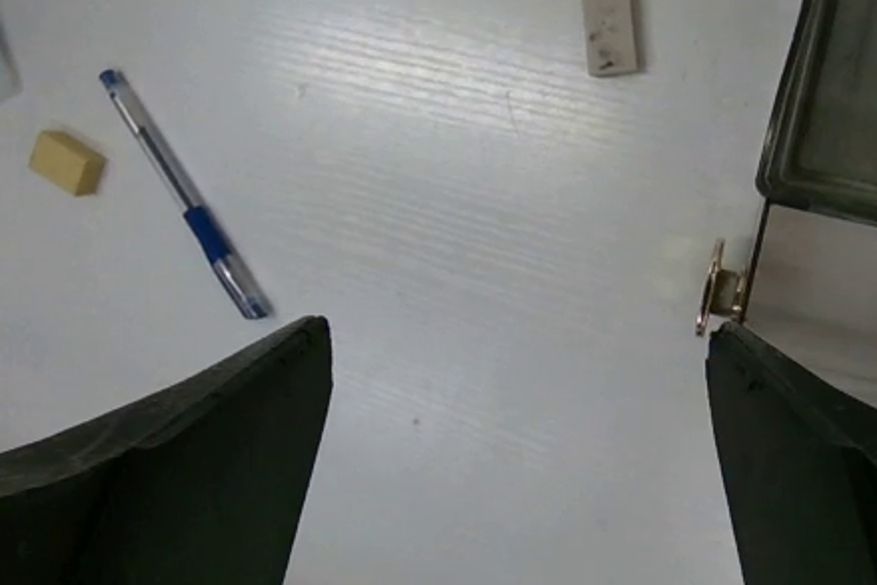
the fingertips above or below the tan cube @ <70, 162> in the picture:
below
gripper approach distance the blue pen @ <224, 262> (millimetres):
157
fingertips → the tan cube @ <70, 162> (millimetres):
349
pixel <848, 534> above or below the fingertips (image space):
below
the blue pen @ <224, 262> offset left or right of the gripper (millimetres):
155 to the left
